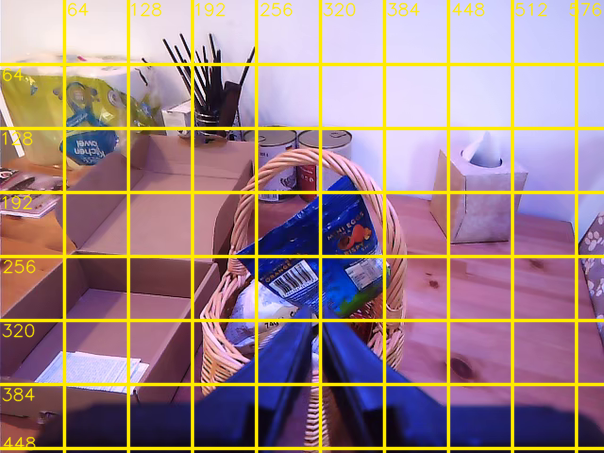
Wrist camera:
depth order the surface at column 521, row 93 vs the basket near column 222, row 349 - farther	surface at column 521, row 93
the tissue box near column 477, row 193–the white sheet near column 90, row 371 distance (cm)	56.2
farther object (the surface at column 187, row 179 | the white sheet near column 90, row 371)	surface at column 187, row 179
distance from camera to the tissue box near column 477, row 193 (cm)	63.8
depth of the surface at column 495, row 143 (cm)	67.7
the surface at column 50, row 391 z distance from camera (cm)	39.3
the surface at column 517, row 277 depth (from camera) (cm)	60.0
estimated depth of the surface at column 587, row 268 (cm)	60.6
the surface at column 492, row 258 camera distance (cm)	64.1
